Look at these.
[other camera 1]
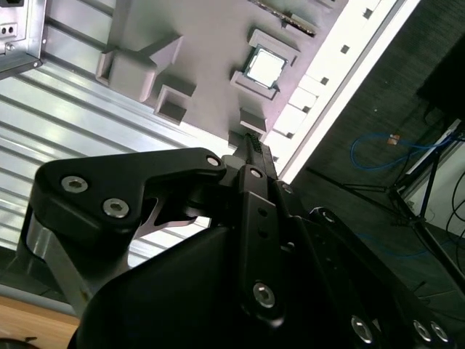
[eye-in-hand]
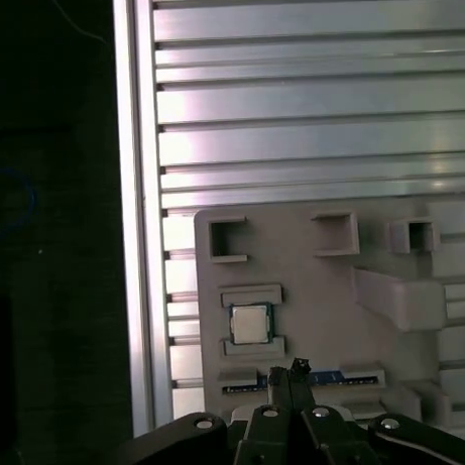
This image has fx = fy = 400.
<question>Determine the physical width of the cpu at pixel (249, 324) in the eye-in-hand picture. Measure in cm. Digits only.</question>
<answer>3.8</answer>
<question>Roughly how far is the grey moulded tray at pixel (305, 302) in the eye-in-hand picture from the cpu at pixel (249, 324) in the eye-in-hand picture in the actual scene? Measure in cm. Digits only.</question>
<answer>5.5</answer>
